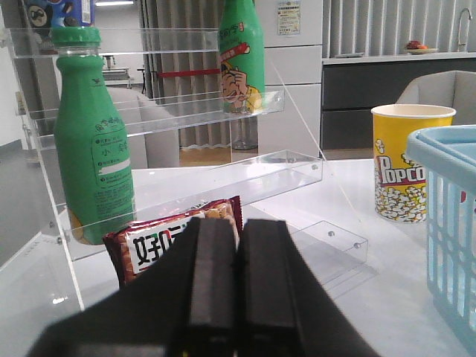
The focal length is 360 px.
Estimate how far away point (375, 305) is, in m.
0.41
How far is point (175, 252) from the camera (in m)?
0.09
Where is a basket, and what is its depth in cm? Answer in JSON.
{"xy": [454, 216], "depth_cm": 33.4}
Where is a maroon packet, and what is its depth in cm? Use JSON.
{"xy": [149, 242], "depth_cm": 33.6}
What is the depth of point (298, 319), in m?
0.07
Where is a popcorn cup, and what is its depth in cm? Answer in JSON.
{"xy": [406, 171], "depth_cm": 56.7}
